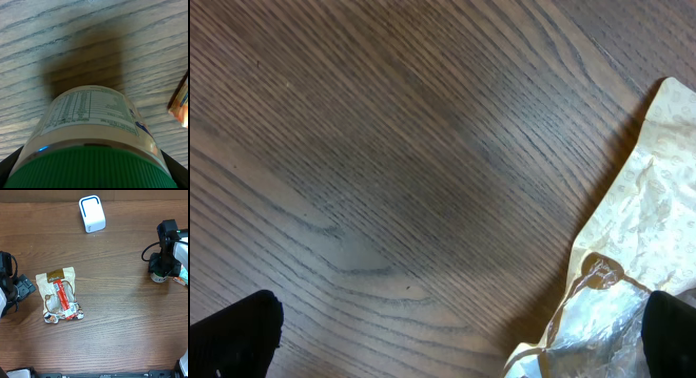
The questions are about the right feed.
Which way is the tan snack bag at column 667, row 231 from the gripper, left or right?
right
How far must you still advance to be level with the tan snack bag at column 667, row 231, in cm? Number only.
9.5
